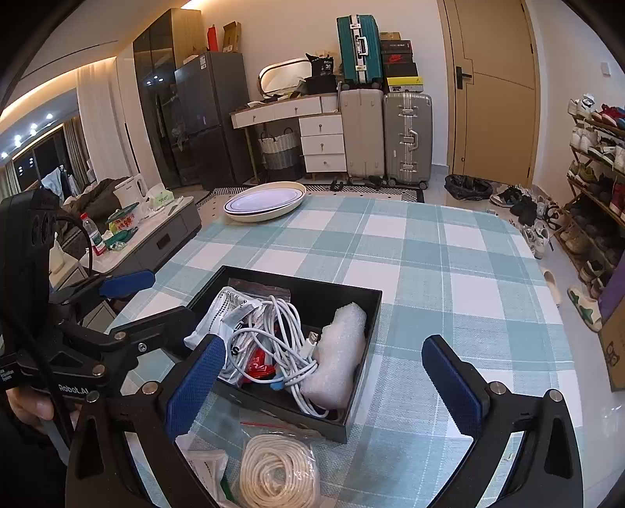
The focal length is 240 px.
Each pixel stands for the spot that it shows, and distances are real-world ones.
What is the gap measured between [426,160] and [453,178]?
0.548 metres

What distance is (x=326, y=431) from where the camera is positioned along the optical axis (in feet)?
0.463

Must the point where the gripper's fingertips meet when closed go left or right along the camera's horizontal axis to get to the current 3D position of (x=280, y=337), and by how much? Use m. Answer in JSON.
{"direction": "left", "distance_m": 0.041}

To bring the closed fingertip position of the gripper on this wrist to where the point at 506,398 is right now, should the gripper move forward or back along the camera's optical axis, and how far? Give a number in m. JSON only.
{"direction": "back", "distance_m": 0.075}

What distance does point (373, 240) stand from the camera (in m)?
0.391

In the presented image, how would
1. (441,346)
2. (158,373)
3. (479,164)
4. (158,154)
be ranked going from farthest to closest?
(158,154), (479,164), (158,373), (441,346)

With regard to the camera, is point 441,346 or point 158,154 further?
point 158,154

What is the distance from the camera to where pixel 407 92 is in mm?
1242

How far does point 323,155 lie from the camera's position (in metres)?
1.739

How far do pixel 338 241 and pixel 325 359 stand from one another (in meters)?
0.255

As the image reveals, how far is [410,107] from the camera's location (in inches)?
49.74

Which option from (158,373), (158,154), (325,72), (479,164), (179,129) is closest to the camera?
(158,373)

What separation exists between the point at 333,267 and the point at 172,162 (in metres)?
2.980

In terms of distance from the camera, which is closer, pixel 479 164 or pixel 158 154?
pixel 479 164

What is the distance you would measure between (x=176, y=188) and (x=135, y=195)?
6.277 feet

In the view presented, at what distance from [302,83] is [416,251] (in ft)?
5.828

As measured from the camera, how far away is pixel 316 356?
18.0cm

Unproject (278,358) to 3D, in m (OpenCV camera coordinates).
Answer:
(-0.038, 0.074, 0.190)

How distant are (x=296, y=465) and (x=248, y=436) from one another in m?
0.058

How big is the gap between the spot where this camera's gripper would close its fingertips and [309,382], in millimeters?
56

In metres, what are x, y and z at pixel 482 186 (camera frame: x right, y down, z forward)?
(0.797, -0.427, 0.967)

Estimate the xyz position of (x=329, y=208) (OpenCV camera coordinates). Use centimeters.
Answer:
(1.1, -13.1, 50.0)

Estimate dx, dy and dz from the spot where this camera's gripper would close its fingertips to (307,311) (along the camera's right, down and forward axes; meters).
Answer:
(-0.019, 0.006, 0.119)

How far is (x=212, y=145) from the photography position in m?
1.879

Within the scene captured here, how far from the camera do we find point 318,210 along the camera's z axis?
0.502m

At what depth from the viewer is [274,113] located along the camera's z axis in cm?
159.2

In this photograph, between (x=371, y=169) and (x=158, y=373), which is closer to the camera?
(x=158, y=373)
